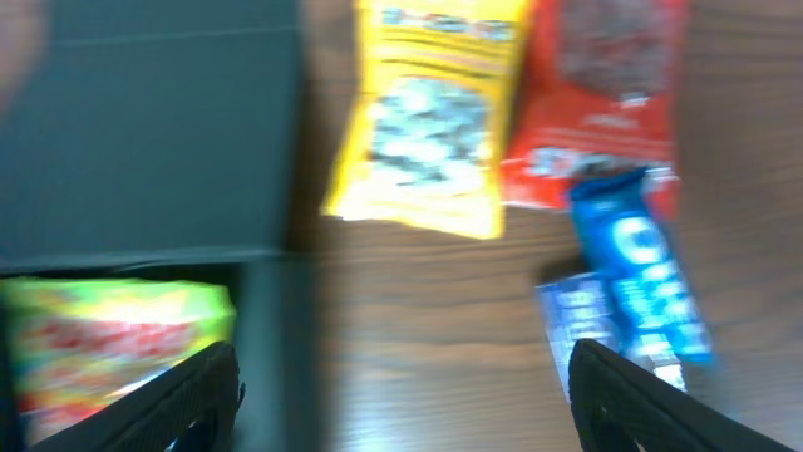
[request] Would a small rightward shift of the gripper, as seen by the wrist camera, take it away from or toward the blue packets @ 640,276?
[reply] toward
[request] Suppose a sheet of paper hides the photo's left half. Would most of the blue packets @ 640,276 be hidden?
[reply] no
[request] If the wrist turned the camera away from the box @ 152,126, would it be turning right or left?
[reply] right
